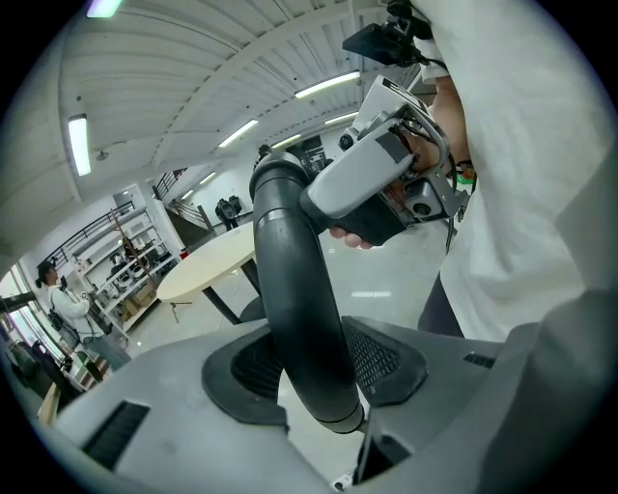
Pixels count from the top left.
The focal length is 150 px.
[INFO] the cuff at (303, 317) depth: 0.080 meters.
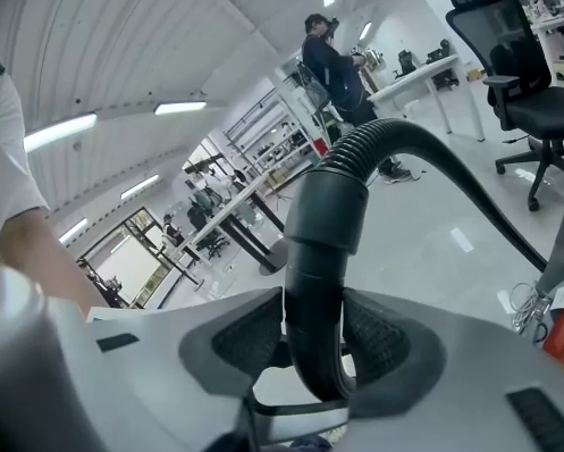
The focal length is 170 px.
[INFO] the hose at (314, 253) depth: 0.098 meters.
